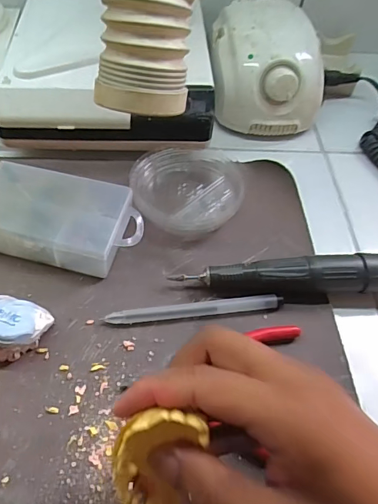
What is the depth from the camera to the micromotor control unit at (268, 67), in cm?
45.2
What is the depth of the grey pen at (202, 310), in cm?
31.4
